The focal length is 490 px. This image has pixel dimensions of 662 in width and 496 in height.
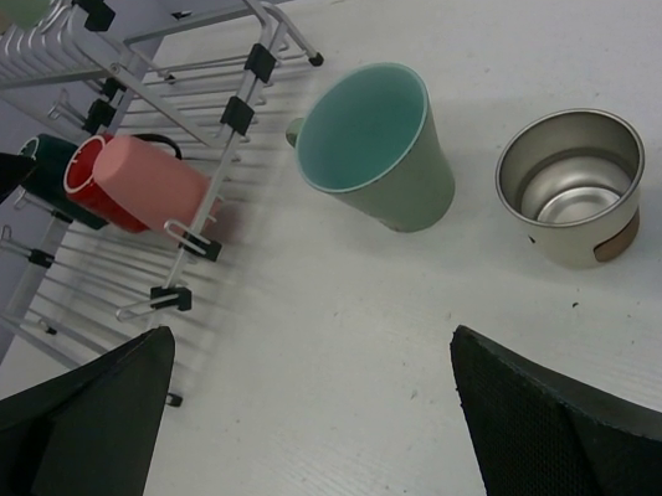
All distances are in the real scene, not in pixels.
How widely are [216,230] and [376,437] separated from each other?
12.04 inches

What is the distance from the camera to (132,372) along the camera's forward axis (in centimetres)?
11.2

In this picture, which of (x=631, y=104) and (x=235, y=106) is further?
(x=235, y=106)

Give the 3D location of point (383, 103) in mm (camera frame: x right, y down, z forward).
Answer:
(40, -112, 386)

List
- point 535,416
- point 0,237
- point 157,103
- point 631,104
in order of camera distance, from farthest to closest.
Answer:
point 0,237, point 157,103, point 631,104, point 535,416

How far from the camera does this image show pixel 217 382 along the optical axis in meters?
0.468

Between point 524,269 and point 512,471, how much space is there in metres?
0.277

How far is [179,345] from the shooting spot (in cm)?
51.7

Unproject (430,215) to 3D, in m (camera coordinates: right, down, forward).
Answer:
(0.079, -0.026, 0.395)

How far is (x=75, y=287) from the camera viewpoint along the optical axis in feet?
2.220

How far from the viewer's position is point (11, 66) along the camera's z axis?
18.33 inches

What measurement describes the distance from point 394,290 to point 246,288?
6.54 inches

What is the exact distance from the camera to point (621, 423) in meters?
0.073

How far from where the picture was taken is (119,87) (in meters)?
0.692

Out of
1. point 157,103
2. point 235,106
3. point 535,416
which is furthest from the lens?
point 235,106

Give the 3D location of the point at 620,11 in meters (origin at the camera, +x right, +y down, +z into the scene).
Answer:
(0.231, -0.189, 0.402)

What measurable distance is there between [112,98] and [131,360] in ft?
2.200

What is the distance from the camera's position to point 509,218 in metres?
0.380

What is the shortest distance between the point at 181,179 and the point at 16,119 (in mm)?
420

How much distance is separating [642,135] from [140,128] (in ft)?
2.171

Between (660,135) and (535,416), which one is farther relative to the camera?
(660,135)

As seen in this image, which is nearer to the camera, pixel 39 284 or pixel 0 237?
pixel 0 237

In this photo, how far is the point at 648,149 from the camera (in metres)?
0.346
